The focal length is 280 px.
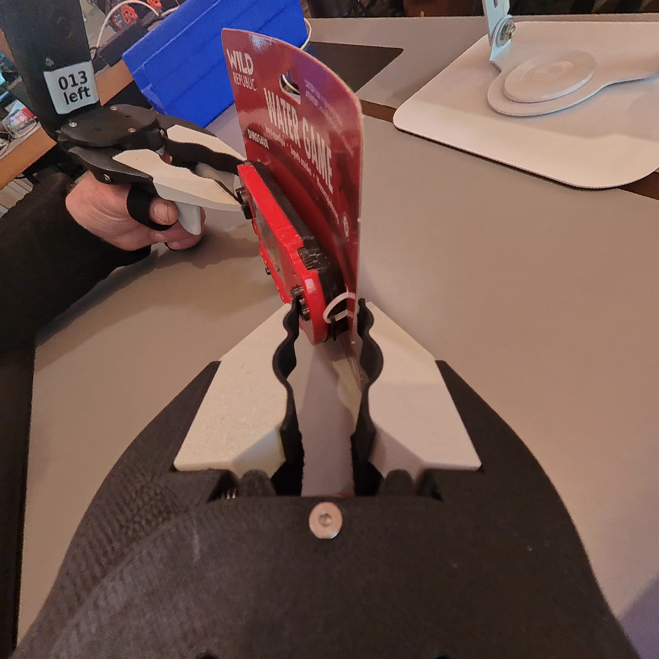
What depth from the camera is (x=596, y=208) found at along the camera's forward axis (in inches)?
6.94

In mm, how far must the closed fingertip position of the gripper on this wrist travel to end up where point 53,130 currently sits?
283

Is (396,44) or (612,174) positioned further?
(396,44)

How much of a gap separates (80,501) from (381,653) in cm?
29.7

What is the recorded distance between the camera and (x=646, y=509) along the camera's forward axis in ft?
0.376

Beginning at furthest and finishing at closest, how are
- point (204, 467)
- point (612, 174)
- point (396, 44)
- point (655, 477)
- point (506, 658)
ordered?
point (396, 44), point (612, 174), point (655, 477), point (204, 467), point (506, 658)

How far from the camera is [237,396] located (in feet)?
0.258

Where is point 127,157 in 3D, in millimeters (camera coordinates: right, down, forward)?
(-157, -134, 215)

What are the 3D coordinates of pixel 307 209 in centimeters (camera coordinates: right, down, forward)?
(-1.2, -6.3, 14.5)

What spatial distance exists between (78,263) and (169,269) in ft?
0.271

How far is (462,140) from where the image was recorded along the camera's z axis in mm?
241

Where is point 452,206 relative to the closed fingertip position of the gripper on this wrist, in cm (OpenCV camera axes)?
(9.7, -8.3, 6.7)

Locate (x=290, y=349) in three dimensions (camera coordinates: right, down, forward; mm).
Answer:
(-14, 8, 102)

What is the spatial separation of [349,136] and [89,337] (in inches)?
15.20

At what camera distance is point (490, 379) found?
0.513 ft

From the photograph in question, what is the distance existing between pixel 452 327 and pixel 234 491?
15.7 centimetres

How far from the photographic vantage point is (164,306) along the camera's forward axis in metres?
0.302

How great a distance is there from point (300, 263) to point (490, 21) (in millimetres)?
314

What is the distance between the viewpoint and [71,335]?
13.63 inches

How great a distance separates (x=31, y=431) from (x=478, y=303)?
1.443ft

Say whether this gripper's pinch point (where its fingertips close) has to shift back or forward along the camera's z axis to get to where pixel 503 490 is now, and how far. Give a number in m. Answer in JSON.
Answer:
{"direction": "back", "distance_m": 0.095}

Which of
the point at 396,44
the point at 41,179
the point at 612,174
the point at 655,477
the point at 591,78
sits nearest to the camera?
the point at 655,477

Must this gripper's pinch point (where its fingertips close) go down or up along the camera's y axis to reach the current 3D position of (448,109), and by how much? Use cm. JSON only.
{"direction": "up", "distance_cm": 19.7}

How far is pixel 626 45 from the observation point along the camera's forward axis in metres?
0.218

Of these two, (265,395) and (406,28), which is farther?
(406,28)

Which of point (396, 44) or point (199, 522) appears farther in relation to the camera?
point (396, 44)

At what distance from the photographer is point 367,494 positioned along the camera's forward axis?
15.4cm
